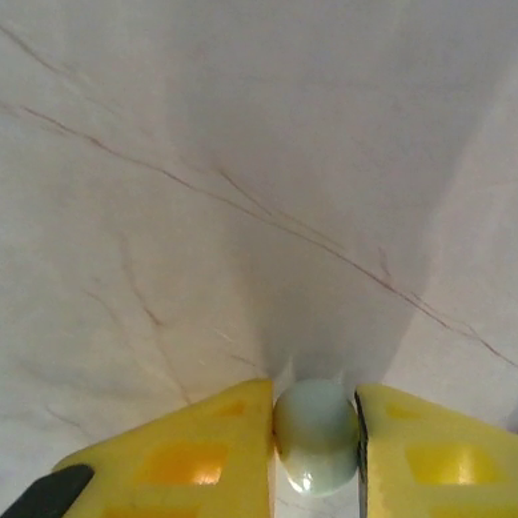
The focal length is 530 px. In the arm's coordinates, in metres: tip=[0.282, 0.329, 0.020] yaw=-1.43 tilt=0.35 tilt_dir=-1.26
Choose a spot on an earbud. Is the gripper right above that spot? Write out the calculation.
Earbud: at (316, 434)
Spot straight below the gripper: (316, 409)
Error right in the image ≈ -0.004 m
Error up in the image ≈ 0.004 m
Image right, in the arm's axes = (cos(yaw), sin(yaw)) = (cos(-1.43), sin(-1.43)) = (0.140, -0.990)
Image up, in the arm's axes = (-sin(yaw), cos(yaw)) = (0.990, 0.140)
Move = error right × image right + error up × image up = -0.004 × (0.140, -0.990) + 0.004 × (0.990, 0.140) = (0.003, 0.005) m
New position = tip + move = (0.282, 0.329) + (0.003, 0.005) = (0.285, 0.334) m
Distance to move = √(0.003² + 0.005²) = 0.006 m
Lined up (within 0.02 m)? 0.006 < 0.02, so yes
